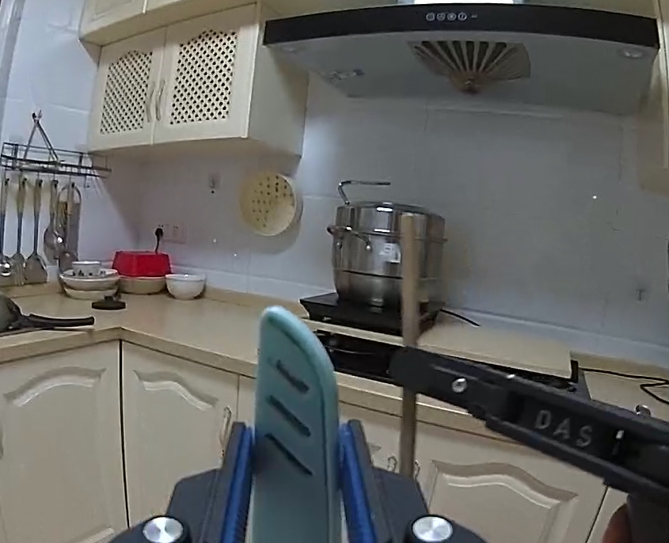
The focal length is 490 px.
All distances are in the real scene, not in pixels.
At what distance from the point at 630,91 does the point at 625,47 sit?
0.282m

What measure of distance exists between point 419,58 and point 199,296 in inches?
45.90

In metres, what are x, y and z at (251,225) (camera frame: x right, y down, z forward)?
(-0.287, -0.160, 1.678)

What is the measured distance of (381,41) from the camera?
1.032 metres

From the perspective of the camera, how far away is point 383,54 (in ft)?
3.816

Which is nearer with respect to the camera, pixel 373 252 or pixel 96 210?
pixel 373 252

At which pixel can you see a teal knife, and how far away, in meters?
(294, 457), 0.106 meters

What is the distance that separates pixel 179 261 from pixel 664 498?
6.255 ft

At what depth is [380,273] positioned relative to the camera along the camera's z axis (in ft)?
3.735

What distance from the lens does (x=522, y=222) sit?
4.400 ft

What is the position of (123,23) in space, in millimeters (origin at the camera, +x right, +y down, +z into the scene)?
(-709, -889, 1435)

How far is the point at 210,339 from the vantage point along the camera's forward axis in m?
1.202

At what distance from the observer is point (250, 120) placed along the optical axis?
1.339 meters

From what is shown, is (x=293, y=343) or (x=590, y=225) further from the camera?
(x=590, y=225)

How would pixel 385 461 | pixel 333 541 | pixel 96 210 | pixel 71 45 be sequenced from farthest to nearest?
pixel 96 210 > pixel 71 45 > pixel 385 461 > pixel 333 541

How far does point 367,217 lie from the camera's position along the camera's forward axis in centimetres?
114.5

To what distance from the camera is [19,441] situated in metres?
0.931

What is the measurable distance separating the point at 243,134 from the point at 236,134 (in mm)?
23
